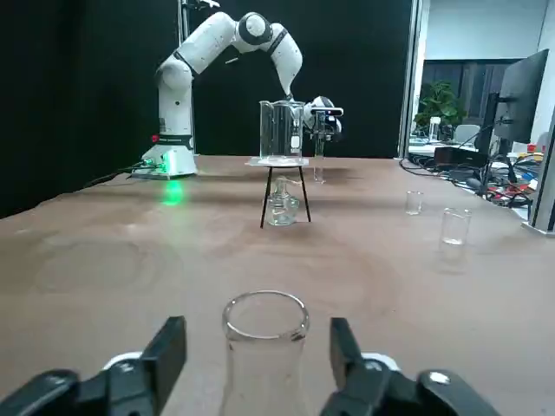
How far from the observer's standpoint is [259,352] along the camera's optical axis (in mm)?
260

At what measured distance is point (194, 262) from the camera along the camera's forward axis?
0.524 meters

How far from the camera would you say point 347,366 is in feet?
0.358

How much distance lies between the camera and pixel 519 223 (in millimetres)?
742

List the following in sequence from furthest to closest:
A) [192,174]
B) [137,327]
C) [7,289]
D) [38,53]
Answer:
1. [192,174]
2. [38,53]
3. [7,289]
4. [137,327]

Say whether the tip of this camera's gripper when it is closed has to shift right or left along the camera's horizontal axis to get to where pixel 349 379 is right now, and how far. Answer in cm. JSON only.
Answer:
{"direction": "right", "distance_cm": 3.0}

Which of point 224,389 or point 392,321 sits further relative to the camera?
point 392,321

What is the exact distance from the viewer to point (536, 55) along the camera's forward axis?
1238 millimetres

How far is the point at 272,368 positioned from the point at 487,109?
1.745 metres

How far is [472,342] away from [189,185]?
915mm

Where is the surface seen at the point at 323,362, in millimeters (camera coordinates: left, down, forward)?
(-42, 143, 312)

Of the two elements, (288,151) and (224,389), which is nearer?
(224,389)

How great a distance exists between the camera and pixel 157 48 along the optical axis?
4.615 ft

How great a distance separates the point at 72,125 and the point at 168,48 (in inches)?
28.45

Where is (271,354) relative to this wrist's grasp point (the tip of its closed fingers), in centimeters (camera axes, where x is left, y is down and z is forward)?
(-0.3, 5.7, 10.3)

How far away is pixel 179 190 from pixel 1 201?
427 millimetres

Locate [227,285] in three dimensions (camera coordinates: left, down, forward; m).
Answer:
(0.069, 0.103, 0.452)

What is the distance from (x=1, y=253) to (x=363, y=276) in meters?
0.578

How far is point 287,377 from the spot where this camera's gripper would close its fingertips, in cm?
12.7

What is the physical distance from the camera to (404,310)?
0.398 meters

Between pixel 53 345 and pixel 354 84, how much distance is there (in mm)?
1694

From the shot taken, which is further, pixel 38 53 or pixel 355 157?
pixel 355 157

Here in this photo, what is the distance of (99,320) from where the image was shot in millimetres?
372

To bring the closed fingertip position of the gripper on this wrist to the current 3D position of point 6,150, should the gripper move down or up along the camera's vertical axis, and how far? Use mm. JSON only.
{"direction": "up", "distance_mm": 191}

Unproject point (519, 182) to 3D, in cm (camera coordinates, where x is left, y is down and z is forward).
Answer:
(-78.8, -8.9, 109.1)

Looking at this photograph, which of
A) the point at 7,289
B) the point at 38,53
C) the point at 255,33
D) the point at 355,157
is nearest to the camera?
the point at 7,289

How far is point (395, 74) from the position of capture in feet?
5.495
